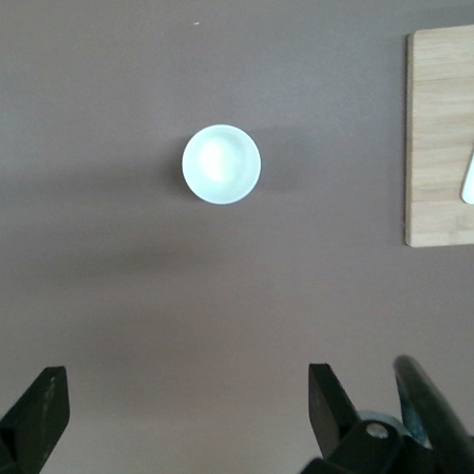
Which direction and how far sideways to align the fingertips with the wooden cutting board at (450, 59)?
Right: 26.5 centimeters
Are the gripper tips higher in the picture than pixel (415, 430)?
Yes
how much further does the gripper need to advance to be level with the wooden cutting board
29.0 centimeters
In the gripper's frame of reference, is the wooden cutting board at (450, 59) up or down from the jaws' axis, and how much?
Up: 20.1 centimeters
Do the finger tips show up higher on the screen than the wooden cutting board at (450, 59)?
No
